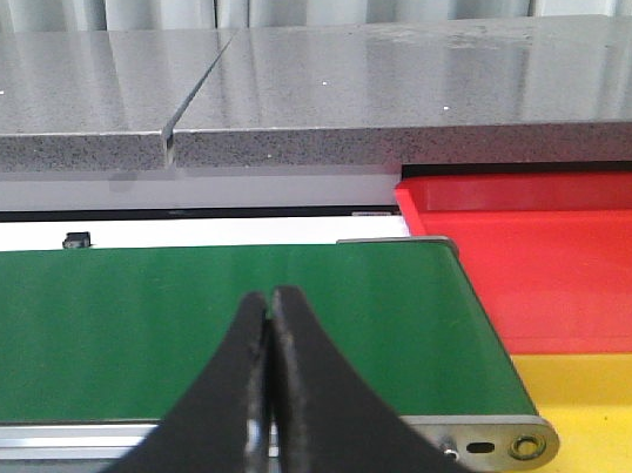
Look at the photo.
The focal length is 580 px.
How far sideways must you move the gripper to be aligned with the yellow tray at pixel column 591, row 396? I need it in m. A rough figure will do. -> 0.18 m right.
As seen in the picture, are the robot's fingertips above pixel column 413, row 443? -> Yes.
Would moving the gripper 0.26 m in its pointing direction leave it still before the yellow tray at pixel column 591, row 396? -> No.
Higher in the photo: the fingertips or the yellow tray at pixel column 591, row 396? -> The fingertips.
